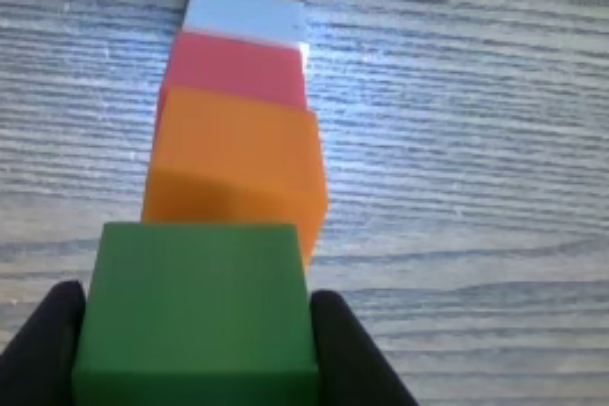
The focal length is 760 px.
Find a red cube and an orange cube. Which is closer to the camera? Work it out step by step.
Red cube: at (238, 74), depth ≈ 13.4 cm
Orange cube: at (238, 164), depth ≈ 11.4 cm
Comparison: 11.4 < 13.4
Closer to the camera: orange cube
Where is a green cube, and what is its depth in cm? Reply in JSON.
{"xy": [194, 344], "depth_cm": 8.1}
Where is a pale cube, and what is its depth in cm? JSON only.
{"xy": [247, 19], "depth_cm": 16.1}
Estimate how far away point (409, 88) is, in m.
0.182
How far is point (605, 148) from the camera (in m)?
0.186
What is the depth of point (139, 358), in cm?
8.0
